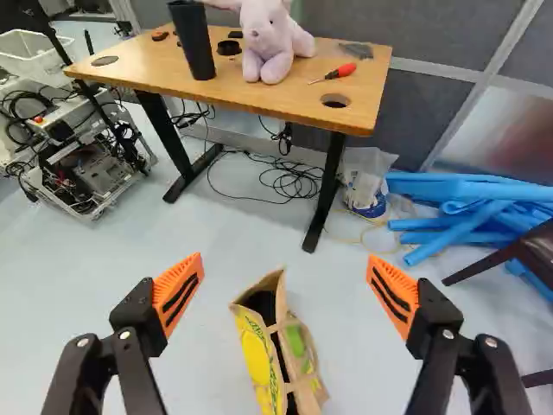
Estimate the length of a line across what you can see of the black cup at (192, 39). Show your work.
Physical size ≈ 6.9 cm
Edge pixels: (181, 43), (209, 34)
Size in pixels = sqrt((209 - 181)^2 + (43 - 34)^2) = 29 px
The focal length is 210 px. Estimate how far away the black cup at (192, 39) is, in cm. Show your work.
Depth = focal length * physical size / size in pixels = 210 * 6.9 / 29 = 50.0 cm
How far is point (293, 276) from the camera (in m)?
0.949
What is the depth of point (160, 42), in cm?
73.1
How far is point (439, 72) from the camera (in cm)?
79.1
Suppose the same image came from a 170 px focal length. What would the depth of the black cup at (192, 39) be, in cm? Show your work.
Depth = focal length * physical size / size in pixels = 170 * 6.9 / 29 = 40.4 cm
